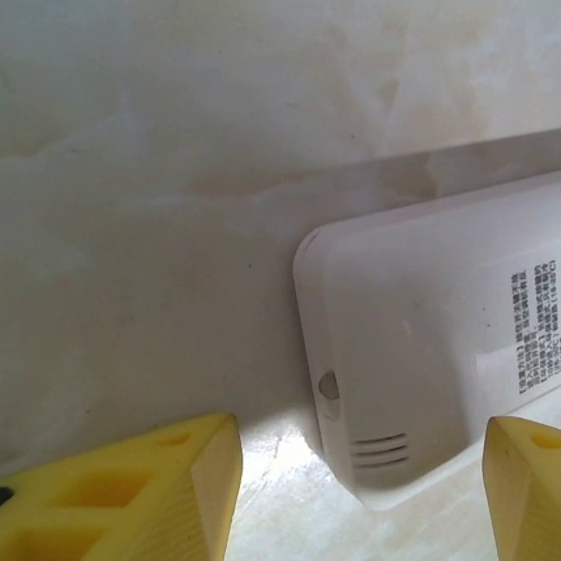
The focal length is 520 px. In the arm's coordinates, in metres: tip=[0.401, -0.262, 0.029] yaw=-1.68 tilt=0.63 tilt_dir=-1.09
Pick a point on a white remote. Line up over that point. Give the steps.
White remote: at (471, 339)
Spot straight below the gripper: (362, 439)
Error right in the picture ~ 0.019 m
Error up in the picture ~ 0.018 m
Picture right, in the arm's axes = (cos(yaw), sin(yaw)) = (cos(-1.68), sin(-1.68)) = (-0.109, -0.994)
Picture up, in the arm's axes = (-sin(yaw), cos(yaw)) = (0.994, -0.109)
Move = error right * picture right + error up * picture up = 0.019 * (-0.109, -0.994) + 0.018 * (0.994, -0.109) = (0.016, -0.021) m
Target = tip + move = (0.401, -0.262) + (0.016, -0.021) = (0.417, -0.283) m
Distance to move = sqrt(0.016**2 + (-0.021)**2) = 0.026 m
Lined up to begin with (within 0.02 m)? 0.026 >= 0.02, so no
